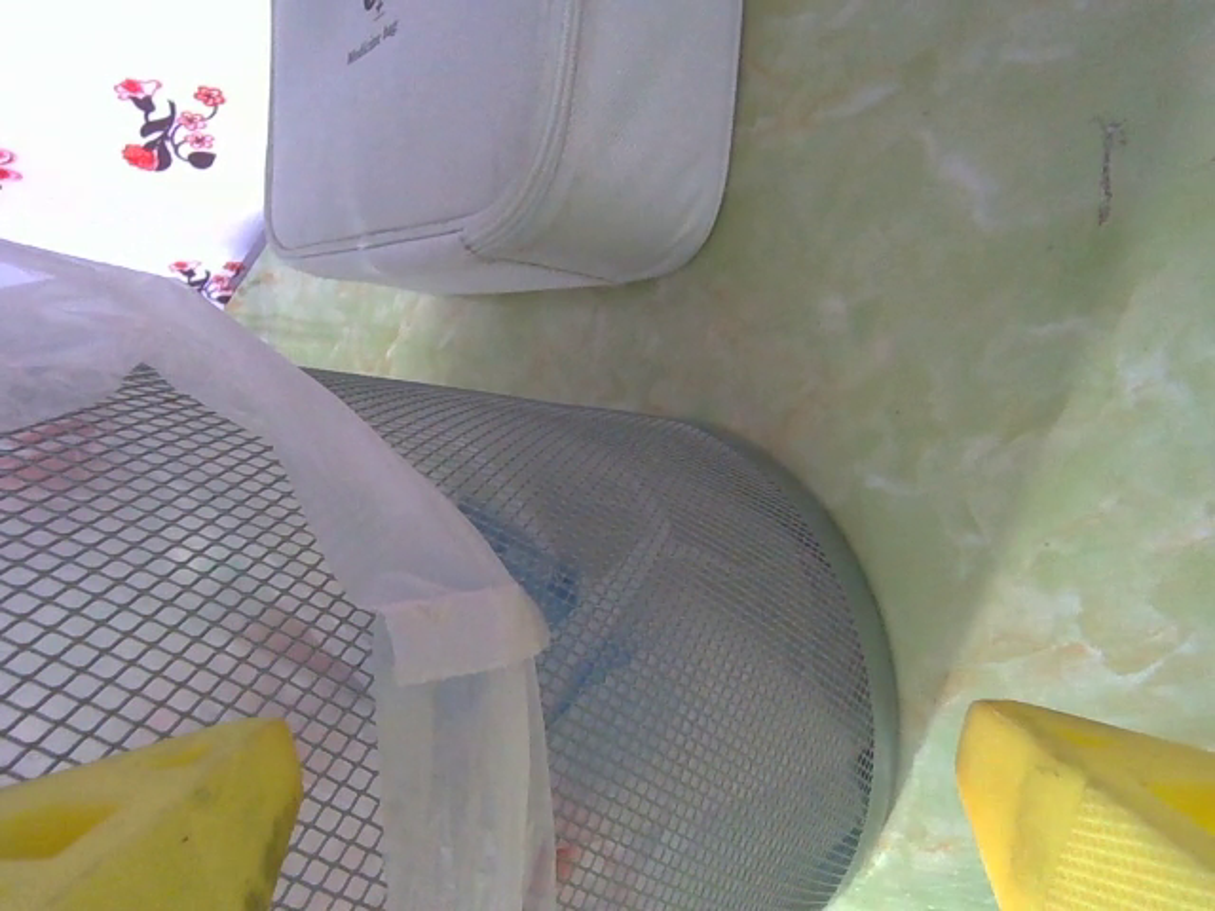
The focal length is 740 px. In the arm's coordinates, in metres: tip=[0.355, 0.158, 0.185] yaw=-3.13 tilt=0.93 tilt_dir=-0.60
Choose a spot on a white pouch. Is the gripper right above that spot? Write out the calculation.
White pouch: at (466, 147)
Going straight down, the gripper lands at: (1073, 594)
Gap right in the picture ≈ -0.154 m
Gap up in the picture ≈ 0.157 m
Picture right, in the arm's axes = (cos(yaw), sin(yaw)) = (cos(-3.13), sin(-3.13)) = (-1.000, -0.012)
Picture up, in the arm's axes = (-sin(yaw), cos(yaw)) = (0.012, -1.000)
Move = gap right × picture right + gap up × picture up = -0.154 × (-1.000, -0.012) + 0.157 × (0.012, -1.000) = (0.156, -0.155) m
Goal = tip + move = (0.355, 0.158) + (0.156, -0.155) = (0.511, 0.003) m
Distance to move = √(0.156² + (-0.155)²) = 0.220 m
Lined up (within 0.02 m)? 0.220 ≥ 0.02, so no
